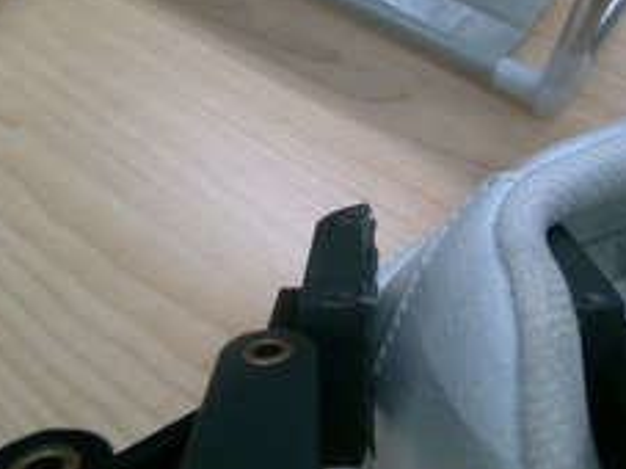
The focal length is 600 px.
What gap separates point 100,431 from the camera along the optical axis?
196 millimetres

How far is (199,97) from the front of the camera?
240mm

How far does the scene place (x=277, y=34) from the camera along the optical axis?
248mm

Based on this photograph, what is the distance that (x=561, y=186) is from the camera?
90 mm

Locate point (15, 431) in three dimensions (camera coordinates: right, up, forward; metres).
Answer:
(-0.092, -0.062, 0.200)

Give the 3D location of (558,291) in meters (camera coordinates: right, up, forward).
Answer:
(0.032, -0.007, 0.075)

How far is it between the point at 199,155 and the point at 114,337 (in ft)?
0.235

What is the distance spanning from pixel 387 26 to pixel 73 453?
0.209 metres

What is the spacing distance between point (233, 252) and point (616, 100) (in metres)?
0.154

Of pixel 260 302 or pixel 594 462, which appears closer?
pixel 594 462

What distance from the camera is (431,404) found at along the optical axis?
80mm

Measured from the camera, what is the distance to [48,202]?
231 mm

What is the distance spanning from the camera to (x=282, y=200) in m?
0.218

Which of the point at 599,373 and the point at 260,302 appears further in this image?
the point at 260,302

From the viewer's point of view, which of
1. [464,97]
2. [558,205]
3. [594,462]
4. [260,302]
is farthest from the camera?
[464,97]

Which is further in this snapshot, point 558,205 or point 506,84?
point 506,84

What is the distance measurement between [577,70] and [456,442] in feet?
0.527

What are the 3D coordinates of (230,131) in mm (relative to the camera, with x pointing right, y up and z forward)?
(-31, 39, 232)

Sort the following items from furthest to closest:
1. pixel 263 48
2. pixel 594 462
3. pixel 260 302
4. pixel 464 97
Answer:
1. pixel 263 48
2. pixel 464 97
3. pixel 260 302
4. pixel 594 462

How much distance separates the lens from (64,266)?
0.220m

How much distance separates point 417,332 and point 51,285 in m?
0.168

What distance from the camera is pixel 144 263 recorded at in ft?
0.709

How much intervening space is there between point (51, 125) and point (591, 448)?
0.760ft
